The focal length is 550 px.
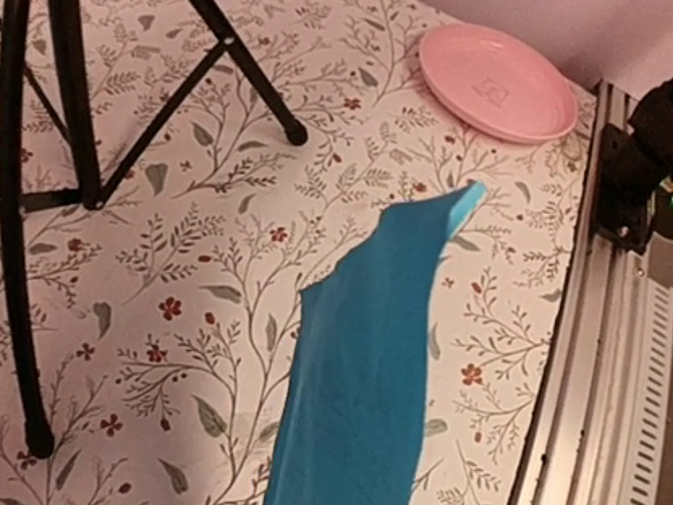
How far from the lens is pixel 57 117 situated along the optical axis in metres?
0.45

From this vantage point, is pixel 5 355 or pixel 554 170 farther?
pixel 554 170

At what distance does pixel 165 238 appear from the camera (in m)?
0.41

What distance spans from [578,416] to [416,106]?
34.8 centimetres

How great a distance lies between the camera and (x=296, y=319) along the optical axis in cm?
39.8

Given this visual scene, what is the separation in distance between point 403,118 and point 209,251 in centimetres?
25.0

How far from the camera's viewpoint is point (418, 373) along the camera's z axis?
0.284 feet

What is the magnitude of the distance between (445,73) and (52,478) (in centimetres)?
54.6

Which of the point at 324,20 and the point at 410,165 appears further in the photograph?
the point at 324,20

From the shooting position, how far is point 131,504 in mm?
302

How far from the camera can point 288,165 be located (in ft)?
1.57

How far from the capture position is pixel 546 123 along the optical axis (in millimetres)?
590

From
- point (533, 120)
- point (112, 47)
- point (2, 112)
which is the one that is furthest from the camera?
point (533, 120)

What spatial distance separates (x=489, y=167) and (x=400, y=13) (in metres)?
0.27

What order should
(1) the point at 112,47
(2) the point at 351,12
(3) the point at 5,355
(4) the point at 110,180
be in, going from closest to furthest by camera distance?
(3) the point at 5,355 < (4) the point at 110,180 < (1) the point at 112,47 < (2) the point at 351,12

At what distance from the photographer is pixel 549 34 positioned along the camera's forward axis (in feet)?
2.28

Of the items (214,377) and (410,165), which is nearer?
(214,377)

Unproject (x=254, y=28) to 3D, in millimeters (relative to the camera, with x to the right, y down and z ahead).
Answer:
(-95, -249, 579)

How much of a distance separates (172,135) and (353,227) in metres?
0.18

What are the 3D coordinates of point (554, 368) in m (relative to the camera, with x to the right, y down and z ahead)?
(0.178, 0.095, 0.421)

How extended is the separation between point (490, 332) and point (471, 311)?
0.077ft

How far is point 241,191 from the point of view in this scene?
17.74 inches

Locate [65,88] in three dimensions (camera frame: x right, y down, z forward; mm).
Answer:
(-166, -100, 301)
